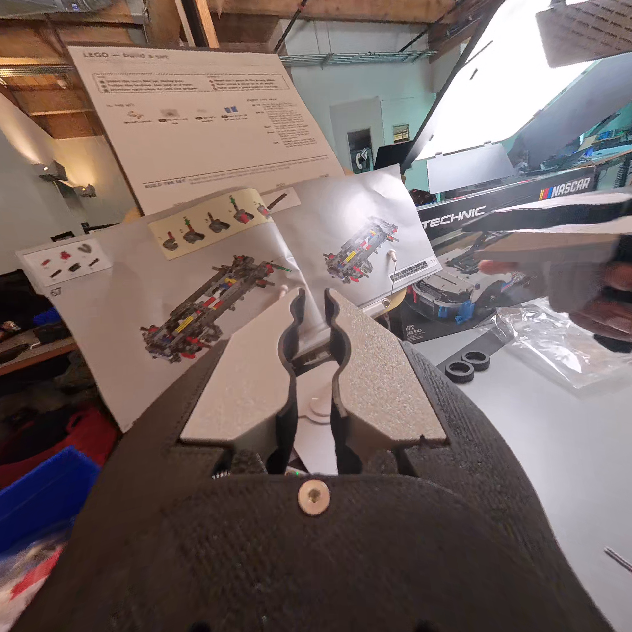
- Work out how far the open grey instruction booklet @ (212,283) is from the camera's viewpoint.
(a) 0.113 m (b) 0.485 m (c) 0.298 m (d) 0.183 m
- (c) 0.298 m
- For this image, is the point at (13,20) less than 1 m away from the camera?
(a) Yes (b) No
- (b) No
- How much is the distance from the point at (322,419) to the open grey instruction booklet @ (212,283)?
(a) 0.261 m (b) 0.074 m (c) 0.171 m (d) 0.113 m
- (a) 0.261 m
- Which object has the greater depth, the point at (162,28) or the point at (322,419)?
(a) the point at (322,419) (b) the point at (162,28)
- (b) the point at (162,28)
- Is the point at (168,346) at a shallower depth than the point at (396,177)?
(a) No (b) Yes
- (b) Yes
